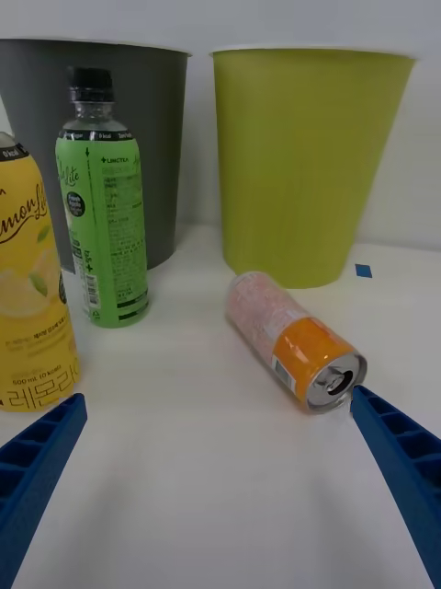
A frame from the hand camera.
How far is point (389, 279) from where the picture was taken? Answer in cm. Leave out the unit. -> 44.5
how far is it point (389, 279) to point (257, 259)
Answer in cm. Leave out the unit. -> 17.3
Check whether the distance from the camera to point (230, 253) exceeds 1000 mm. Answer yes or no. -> no
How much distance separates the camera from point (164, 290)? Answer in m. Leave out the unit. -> 0.399
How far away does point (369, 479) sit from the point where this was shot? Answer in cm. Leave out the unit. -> 21.4
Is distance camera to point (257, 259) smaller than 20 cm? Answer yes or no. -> no
